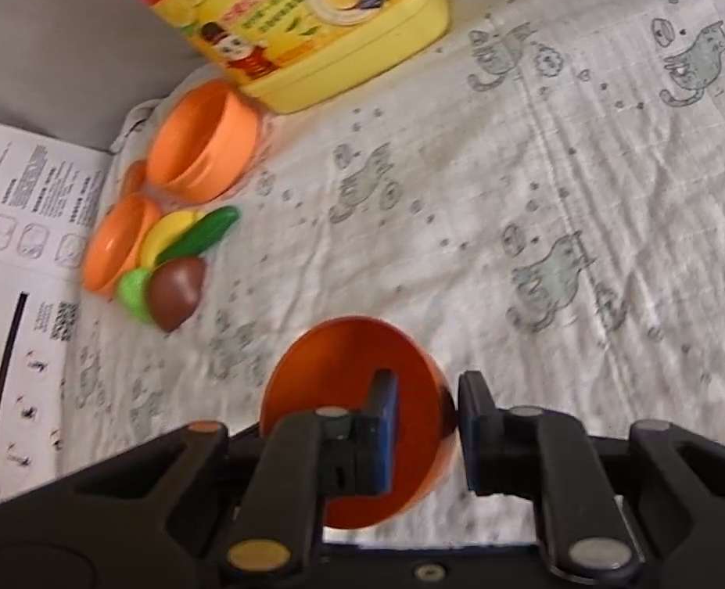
Q1. Which has more distance from the camera: pixel (400, 119) or pixel (557, 65)?
[a] pixel (557, 65)
[b] pixel (400, 119)
A1. [b] pixel (400, 119)

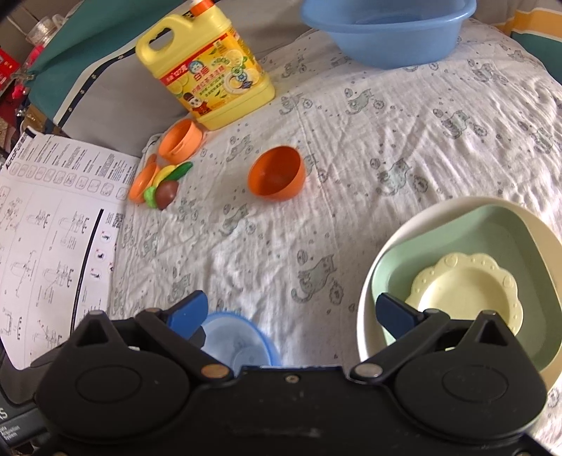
Q2. Which has more distance from the camera: pixel (173, 343) or pixel (286, 315)?
[a] pixel (173, 343)
[b] pixel (286, 315)
A2. [b] pixel (286, 315)

